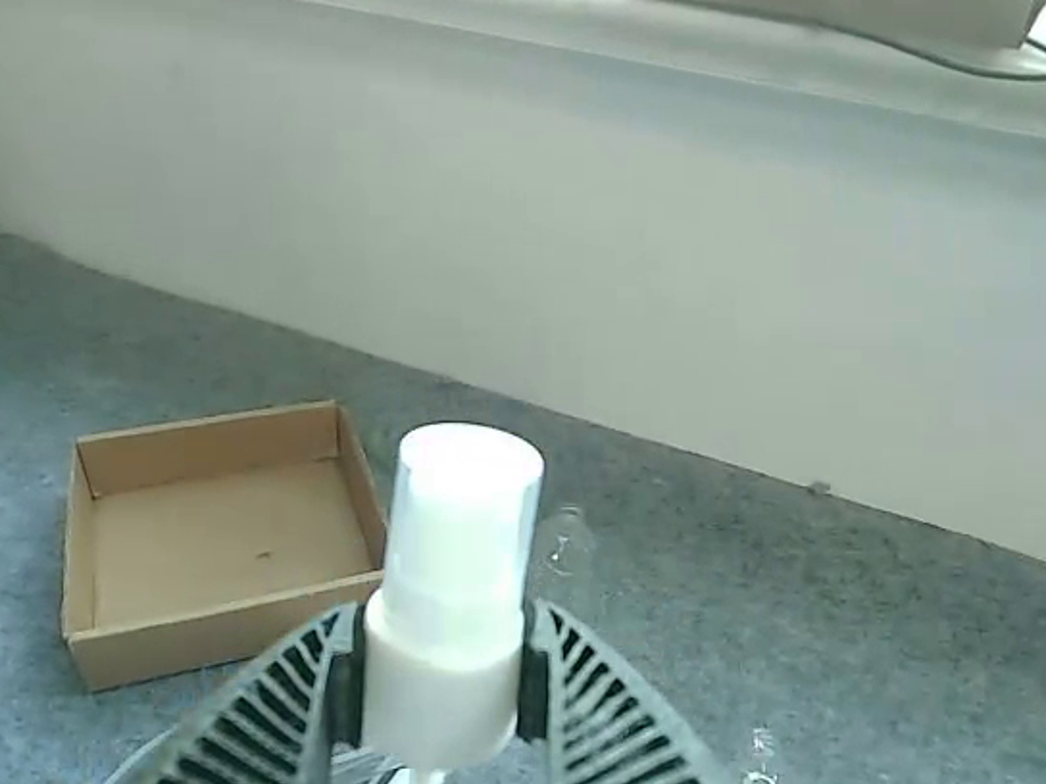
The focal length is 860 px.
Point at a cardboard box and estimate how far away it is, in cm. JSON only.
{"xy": [222, 539], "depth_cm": 48.8}
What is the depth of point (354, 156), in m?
0.55
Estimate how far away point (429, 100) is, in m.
0.51
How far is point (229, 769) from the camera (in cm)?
9.2
